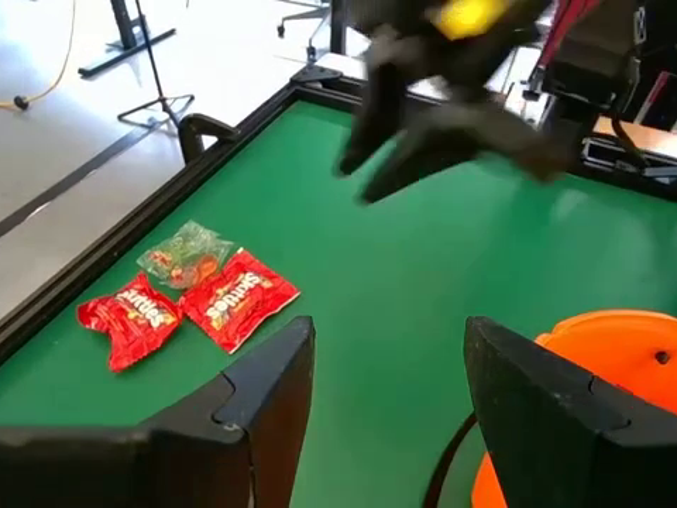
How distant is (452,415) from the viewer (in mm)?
336

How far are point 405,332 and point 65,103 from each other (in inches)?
99.86

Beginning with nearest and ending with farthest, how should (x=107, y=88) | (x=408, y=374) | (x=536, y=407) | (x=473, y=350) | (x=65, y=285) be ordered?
(x=536, y=407), (x=473, y=350), (x=408, y=374), (x=65, y=285), (x=107, y=88)

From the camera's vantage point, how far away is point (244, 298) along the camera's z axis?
0.395 meters

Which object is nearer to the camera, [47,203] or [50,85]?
[47,203]

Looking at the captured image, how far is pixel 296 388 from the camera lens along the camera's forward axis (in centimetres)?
8.4

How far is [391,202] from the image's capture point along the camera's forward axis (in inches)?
19.85

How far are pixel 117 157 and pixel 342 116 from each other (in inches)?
66.89

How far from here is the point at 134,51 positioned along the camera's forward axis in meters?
2.708

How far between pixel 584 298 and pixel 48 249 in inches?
67.71

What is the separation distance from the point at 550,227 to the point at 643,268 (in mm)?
94

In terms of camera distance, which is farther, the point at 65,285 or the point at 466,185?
the point at 466,185

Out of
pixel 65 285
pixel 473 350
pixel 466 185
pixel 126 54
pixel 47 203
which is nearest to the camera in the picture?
pixel 473 350

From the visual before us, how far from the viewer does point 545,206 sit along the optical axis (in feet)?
1.675

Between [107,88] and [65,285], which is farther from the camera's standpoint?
[107,88]

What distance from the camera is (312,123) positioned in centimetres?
61.4

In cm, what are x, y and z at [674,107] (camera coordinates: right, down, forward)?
(88.8, -38.6, 120.8)

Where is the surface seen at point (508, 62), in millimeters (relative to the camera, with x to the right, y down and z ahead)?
(94, -105, 252)

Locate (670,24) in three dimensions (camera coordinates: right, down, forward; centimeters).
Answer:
(53.8, -37.1, 74.2)

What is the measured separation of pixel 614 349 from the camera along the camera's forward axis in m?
0.251

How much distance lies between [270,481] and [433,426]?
28.7 centimetres

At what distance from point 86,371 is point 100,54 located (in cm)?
291.2

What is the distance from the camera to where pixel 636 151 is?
1.786 feet
